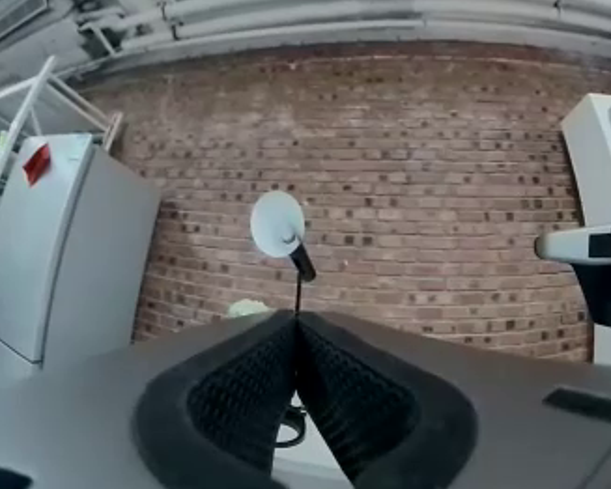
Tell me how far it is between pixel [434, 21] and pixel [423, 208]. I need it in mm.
1080 mm
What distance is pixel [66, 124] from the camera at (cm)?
133.4 cm
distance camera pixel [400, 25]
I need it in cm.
122.1 cm
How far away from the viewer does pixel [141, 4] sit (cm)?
125.9 cm
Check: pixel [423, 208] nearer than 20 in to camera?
no
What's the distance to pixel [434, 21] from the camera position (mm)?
1179 mm
